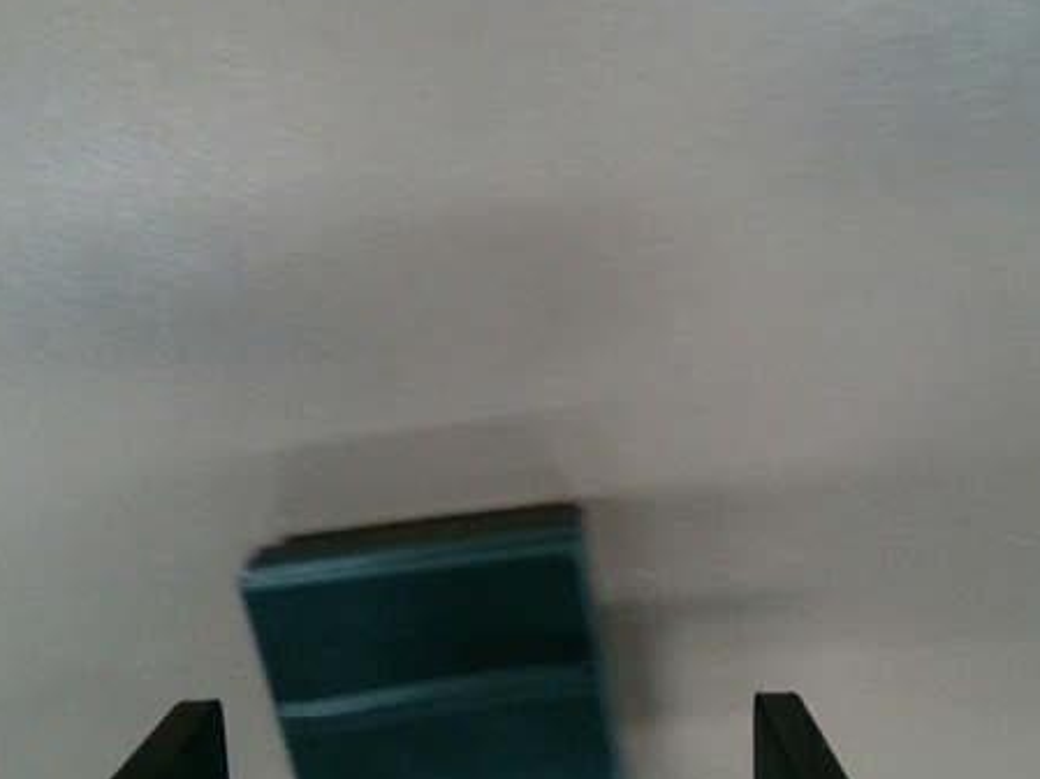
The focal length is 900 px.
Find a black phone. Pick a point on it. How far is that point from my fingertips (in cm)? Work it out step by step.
Where the fingertips would meet: at (491, 712), depth ≈ 16.4 cm
Black phone: at (438, 722), depth ≈ 17.9 cm
Ahead = object depth - fingertip depth = 17.9 - 16.4 = 1.5 cm
Right of the fingertips ≈ -1.1 cm
Down from the fingertips ≈ 0.7 cm
Straight-line distance = sqrt(ahead^2 + right^2 + down^2) = sqrt(1.5^2 + (-1.1)^2 + 0.7^2) = 2.0 cm
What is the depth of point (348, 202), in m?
0.172
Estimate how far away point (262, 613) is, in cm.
17.4
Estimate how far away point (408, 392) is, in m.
0.181
